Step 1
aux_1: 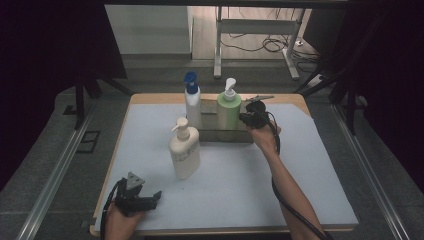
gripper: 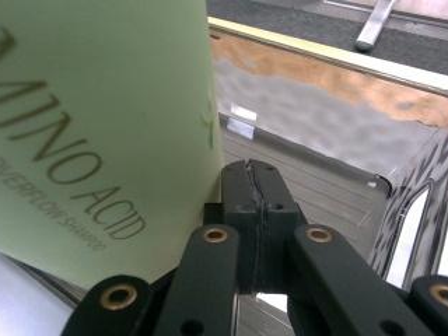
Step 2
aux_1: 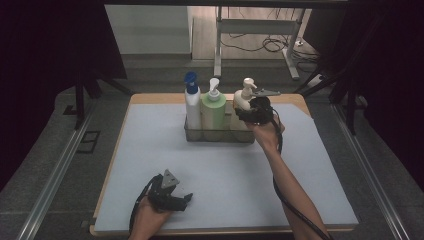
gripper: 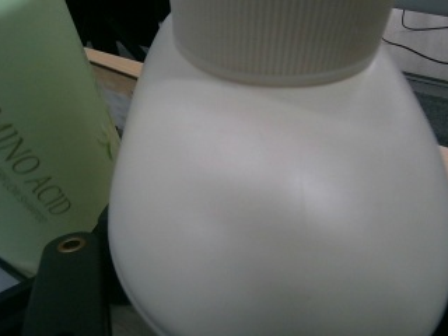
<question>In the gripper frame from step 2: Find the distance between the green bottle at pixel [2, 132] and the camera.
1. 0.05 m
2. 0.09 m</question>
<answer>2.</answer>
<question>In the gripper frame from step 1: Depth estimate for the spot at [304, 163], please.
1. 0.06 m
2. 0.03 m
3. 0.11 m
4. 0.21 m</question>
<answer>4.</answer>
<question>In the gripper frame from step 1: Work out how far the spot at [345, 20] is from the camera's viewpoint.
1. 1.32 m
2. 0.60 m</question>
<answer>1.</answer>
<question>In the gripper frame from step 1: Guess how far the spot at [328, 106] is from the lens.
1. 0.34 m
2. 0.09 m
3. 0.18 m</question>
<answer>3.</answer>
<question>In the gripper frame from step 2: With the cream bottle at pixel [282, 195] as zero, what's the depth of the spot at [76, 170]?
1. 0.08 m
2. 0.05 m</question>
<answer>2.</answer>
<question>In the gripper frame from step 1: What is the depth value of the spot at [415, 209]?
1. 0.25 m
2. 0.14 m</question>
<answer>2.</answer>
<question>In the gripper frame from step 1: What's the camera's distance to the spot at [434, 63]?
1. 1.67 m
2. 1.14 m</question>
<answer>2.</answer>
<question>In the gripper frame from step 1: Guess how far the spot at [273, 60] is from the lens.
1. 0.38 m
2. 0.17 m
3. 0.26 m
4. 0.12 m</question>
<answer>2.</answer>
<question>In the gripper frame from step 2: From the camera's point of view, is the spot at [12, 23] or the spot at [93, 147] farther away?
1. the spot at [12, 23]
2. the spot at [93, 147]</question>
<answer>2.</answer>
